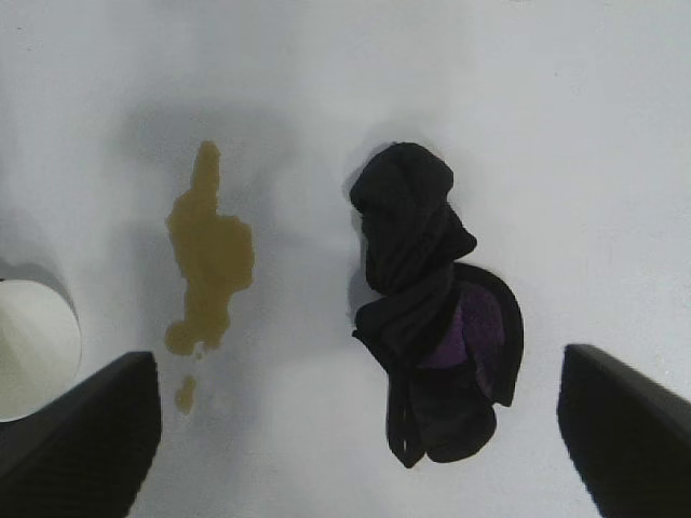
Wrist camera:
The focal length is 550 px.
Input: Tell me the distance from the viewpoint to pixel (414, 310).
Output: 23.2 cm.
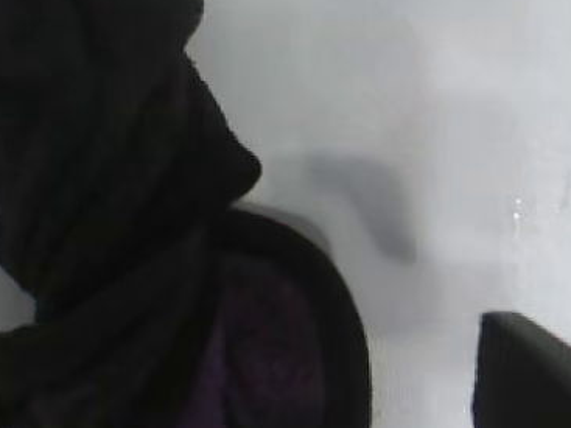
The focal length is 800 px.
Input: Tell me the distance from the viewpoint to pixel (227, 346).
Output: 14.2 cm.
